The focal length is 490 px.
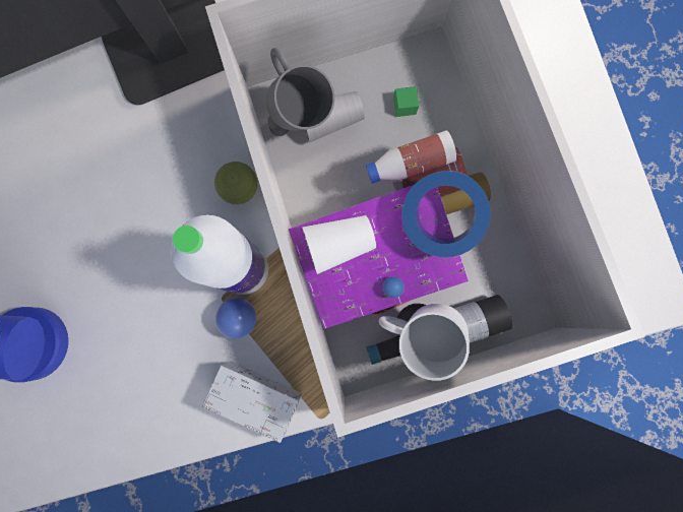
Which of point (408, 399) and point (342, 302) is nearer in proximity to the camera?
point (408, 399)

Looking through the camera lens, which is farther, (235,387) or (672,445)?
(672,445)

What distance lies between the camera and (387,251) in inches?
27.66

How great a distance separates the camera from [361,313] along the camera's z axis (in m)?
0.713

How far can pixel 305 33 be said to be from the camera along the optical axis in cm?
78.4

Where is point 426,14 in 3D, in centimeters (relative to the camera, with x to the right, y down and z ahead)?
(14.6, -41.6, 84.5)

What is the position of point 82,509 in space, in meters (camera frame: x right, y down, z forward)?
(-0.820, 0.805, 1.540)

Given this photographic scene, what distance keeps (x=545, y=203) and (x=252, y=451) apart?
123.9cm

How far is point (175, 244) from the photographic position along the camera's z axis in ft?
1.756

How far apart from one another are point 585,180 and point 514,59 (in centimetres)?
29.6

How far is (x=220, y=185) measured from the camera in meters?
0.803

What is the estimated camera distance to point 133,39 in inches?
35.17

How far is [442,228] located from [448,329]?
14.4cm

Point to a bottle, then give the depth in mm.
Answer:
(218, 256), 581 mm

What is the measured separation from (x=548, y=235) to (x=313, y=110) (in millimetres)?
420

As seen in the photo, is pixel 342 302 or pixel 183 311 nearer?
pixel 342 302

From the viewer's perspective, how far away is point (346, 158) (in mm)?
868

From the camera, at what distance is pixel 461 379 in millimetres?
640

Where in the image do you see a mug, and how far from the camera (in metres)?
[432,340], 0.700 metres
